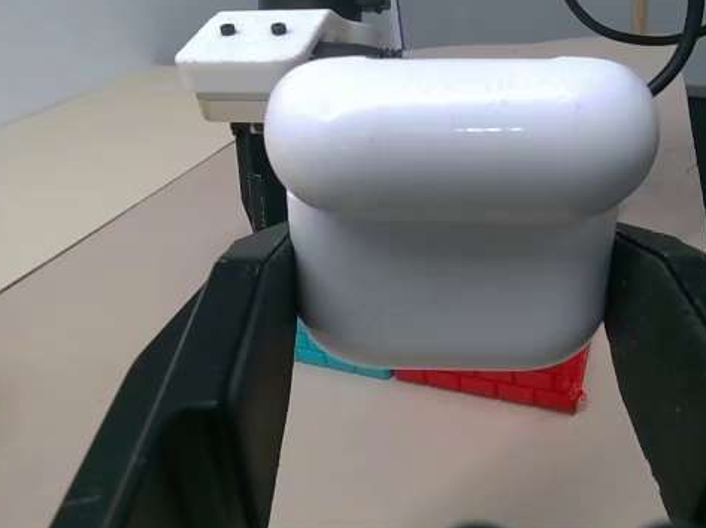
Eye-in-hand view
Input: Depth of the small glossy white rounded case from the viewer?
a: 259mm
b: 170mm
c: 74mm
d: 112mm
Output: c
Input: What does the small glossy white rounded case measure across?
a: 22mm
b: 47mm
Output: b
